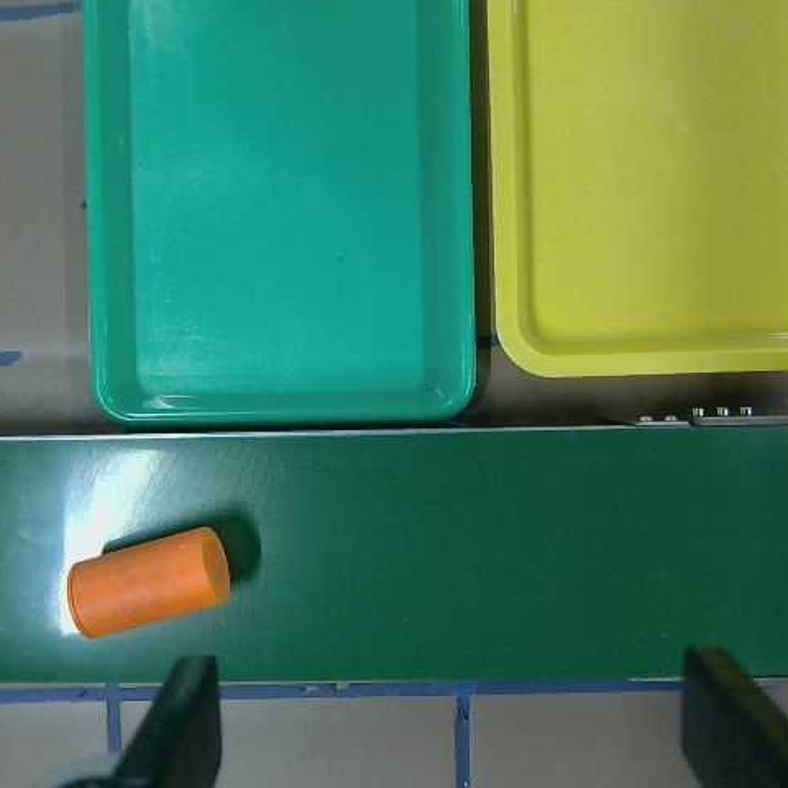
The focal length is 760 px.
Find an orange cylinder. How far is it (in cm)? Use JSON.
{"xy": [153, 581], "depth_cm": 44.0}
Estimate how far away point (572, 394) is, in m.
0.52
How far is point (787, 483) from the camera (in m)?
0.45
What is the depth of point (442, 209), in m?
0.51
